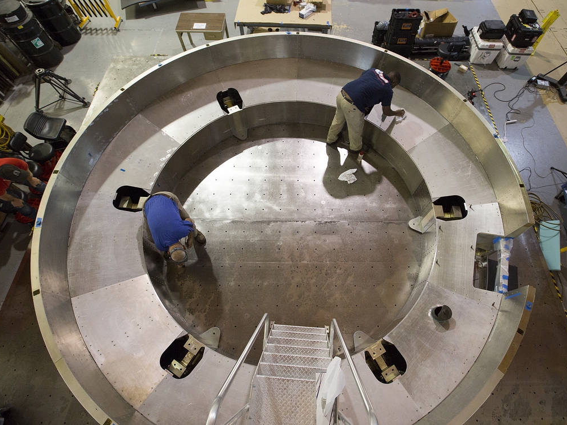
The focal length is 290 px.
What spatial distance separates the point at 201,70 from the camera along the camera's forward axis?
17.7 feet

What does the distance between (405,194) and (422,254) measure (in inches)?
43.4

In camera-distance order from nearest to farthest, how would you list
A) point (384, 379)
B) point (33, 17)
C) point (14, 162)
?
point (384, 379) < point (14, 162) < point (33, 17)

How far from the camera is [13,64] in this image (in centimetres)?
663

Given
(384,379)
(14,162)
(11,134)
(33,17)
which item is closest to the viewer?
(384,379)

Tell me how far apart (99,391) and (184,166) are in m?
3.35

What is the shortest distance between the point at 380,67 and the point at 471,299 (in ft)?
13.5

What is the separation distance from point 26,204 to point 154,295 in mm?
2886

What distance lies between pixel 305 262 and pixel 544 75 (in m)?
7.01

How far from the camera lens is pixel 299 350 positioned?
9.80 feet

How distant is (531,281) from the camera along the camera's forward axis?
4296 millimetres

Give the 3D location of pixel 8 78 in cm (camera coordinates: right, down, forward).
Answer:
(-612, -300, 660)

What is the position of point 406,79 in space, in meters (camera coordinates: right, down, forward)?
(2.18, -2.36, 5.13)

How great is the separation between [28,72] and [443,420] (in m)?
10.0

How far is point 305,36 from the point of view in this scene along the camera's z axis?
534 cm

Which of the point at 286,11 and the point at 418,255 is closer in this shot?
the point at 418,255

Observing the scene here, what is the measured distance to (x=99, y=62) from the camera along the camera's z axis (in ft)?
23.1

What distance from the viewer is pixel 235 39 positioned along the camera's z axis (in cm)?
525

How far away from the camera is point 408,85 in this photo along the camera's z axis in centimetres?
518

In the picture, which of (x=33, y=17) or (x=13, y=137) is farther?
(x=33, y=17)

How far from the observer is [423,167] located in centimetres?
448

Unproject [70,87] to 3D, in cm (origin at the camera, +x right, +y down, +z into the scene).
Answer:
(-477, -281, 661)

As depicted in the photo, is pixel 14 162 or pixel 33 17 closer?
pixel 14 162
